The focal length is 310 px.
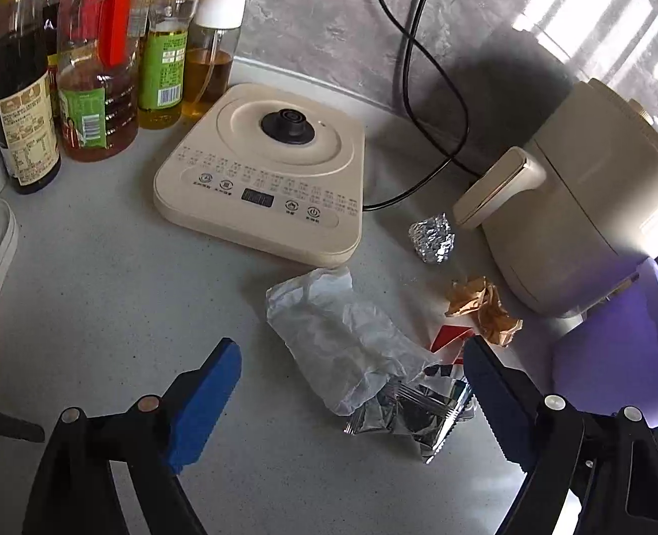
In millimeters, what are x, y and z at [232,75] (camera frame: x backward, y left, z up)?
(-311, 121, 231)

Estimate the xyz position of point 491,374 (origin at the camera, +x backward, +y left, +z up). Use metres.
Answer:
(-0.085, -0.051, -0.035)

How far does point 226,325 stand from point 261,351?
1.11 inches

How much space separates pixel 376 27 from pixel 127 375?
39.6 centimetres

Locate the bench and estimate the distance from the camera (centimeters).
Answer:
(98,297), 16.5 centimeters

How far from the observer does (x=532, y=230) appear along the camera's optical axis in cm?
27.7

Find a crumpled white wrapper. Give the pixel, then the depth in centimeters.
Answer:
(330,327), 19.7 centimeters

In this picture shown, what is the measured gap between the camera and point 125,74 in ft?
0.58

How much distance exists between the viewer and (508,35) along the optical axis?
0.811ft

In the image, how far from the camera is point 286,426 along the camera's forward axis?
171 mm

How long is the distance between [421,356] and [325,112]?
0.947 feet

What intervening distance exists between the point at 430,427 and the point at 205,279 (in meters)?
0.17

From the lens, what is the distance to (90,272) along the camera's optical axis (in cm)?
17.0

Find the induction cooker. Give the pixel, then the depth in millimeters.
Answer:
[269, 176], 243 millimeters

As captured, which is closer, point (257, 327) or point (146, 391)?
point (146, 391)

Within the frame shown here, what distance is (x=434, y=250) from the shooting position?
0.877 ft

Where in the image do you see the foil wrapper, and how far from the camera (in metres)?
(401, 412), 0.163 metres

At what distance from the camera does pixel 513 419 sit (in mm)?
68

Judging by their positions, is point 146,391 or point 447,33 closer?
point 146,391

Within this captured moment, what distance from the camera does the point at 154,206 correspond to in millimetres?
218

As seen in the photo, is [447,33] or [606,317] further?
[447,33]
